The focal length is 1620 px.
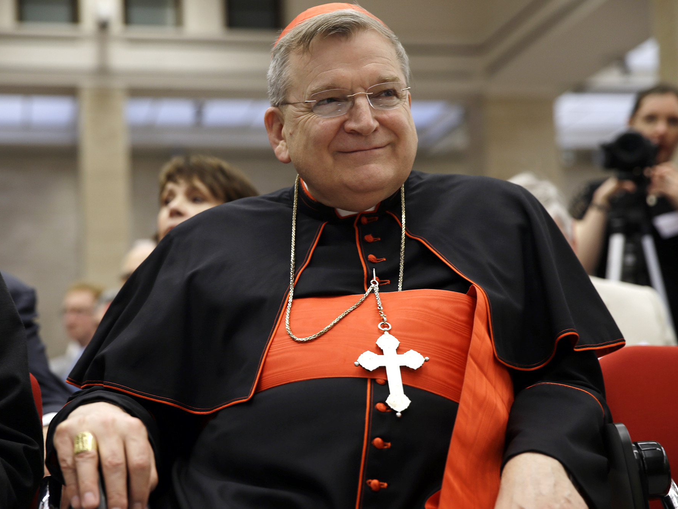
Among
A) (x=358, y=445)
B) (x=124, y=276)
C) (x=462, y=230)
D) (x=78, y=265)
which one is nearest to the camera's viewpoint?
(x=358, y=445)

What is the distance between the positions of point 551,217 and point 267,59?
64.4 feet

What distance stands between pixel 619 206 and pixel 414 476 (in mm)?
3696

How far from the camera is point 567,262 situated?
148 inches

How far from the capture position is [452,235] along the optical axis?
150 inches

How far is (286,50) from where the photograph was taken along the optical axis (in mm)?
3916

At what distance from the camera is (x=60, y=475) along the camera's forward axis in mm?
3110

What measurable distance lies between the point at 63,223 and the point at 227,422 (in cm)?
2934

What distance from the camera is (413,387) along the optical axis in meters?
3.34

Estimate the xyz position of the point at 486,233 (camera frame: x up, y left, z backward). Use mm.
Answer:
(49, -348, -3805)

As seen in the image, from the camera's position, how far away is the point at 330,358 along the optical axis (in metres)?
3.43

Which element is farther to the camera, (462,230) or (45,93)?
(45,93)

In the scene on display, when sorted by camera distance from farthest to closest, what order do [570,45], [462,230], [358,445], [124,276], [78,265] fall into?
[78,265], [570,45], [124,276], [462,230], [358,445]

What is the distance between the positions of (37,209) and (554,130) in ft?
39.8

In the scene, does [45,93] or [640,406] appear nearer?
[640,406]

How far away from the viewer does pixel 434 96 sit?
23.6 metres

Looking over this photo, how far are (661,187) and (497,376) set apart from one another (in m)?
3.36

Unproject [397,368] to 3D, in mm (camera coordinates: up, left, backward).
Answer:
(-232, -119, -3295)

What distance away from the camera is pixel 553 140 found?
24335 mm

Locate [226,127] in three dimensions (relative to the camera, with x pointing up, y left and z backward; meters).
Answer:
(2.48, 2.19, -31.51)

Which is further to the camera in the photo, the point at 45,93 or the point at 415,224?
the point at 45,93

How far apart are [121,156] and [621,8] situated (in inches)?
277

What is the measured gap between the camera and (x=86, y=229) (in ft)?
70.7
